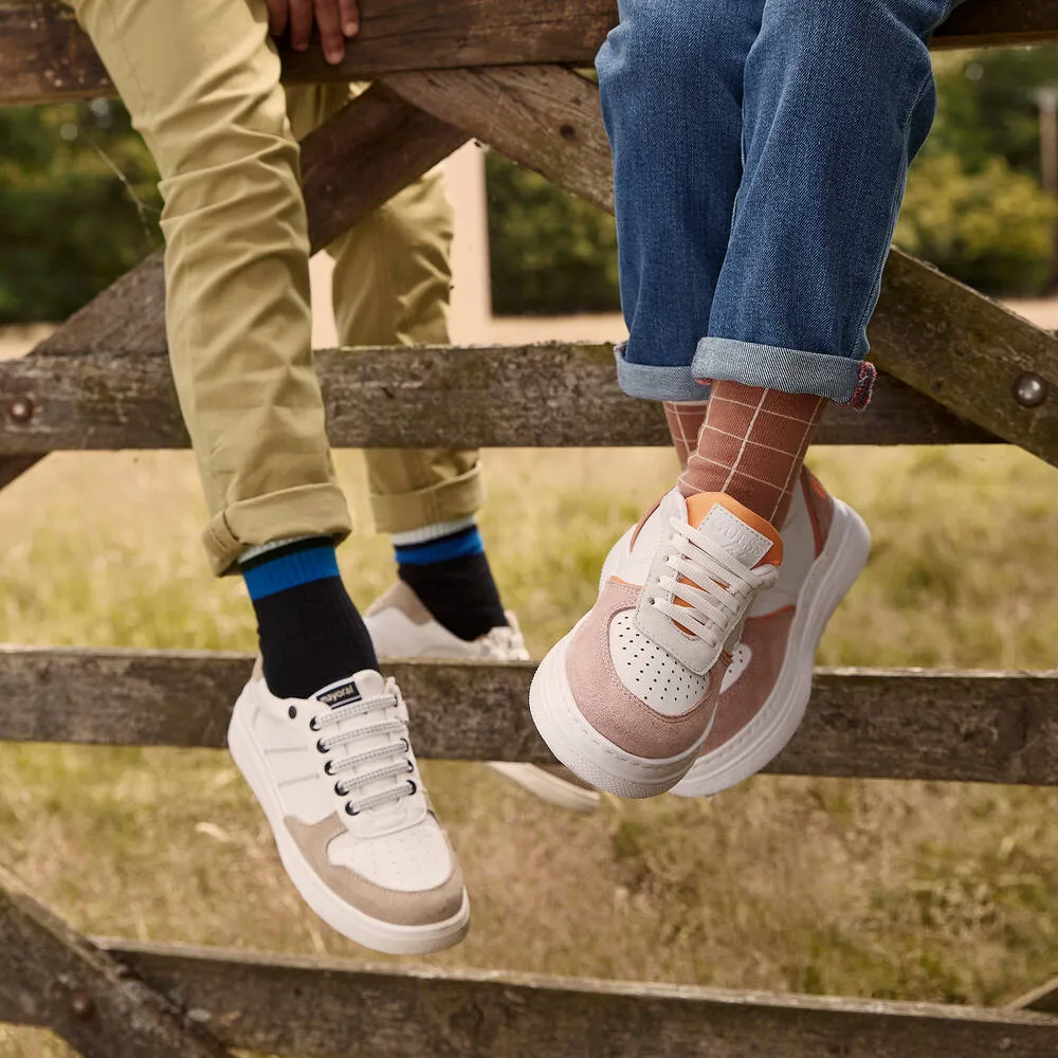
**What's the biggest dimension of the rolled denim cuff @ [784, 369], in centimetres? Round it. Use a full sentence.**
Measured along its longest side, the rolled denim cuff @ [784, 369] is about 11cm.

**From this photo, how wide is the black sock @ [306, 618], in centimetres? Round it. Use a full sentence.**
The width of the black sock @ [306, 618] is 7cm.

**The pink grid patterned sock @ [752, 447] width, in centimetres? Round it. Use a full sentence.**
To grasp the pink grid patterned sock @ [752, 447], the gripper must open about 7cm.

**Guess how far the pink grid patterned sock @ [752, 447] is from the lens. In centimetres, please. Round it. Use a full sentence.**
The z-distance from the camera to the pink grid patterned sock @ [752, 447] is 124cm.

